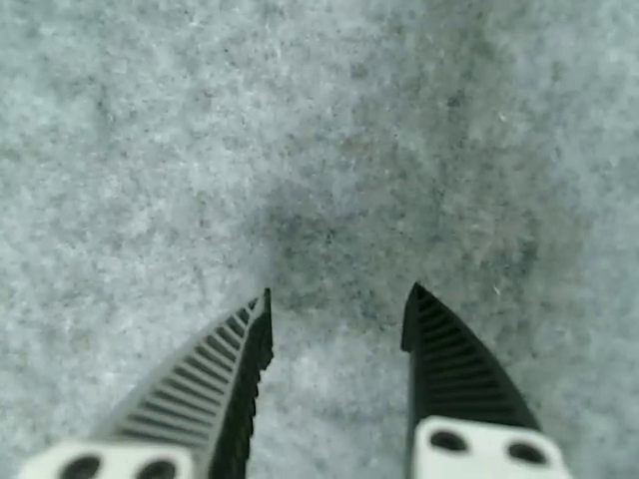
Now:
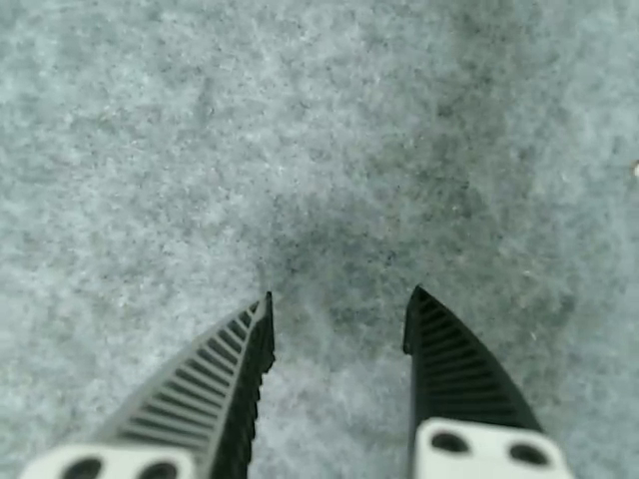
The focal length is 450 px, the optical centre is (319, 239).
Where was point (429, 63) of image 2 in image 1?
[335, 26]
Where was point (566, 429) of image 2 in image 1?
[550, 380]
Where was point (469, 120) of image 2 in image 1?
[389, 78]
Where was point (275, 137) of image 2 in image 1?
[189, 135]
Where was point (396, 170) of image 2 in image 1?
[321, 145]
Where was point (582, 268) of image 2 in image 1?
[539, 212]
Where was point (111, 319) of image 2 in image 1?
[66, 345]
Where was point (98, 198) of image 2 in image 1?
[28, 230]
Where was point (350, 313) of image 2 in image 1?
[302, 300]
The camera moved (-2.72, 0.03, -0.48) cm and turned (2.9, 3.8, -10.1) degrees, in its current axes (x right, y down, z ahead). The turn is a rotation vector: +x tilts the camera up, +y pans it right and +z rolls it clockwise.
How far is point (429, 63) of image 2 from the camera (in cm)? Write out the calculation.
In image 1: (335, 26)
Lens distortion: small
Without the rotation = (335, 26) rotated by (-2.9, -3.8, 10.1) degrees = (339, 57)
Shift in x = 339 - 429 = -90 px
Pixels from centre = 339 - 319 = 20 px
Depth = (focal length * move right - pixels from centre * move ahead) / shift = (450 * (-2.72) - 20 * (-0.48)) / (-90) = (-1224 - (-9.6)) / (-90) = -1214.4 / (-90) = 13.5 cm
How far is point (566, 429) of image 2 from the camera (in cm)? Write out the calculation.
In image 1: (550, 380)
Lens distortion: small
Without the rotation = (550, 380) rotated by (-2.9, -3.8, 10.1) degrees = (488, 436)
Shift in x = 488 - 566 = -78 px
Pixels from centre = 488 - 319 = 169 px
Depth = (focal length * move right - pixels from centre * move ahead) / shift = (450 * (-2.72) - 169 * (-0.48)) / (-78) = (-1224 - (-81.12)) / (-78) = -1142.88 / (-78) = 14.7 cm
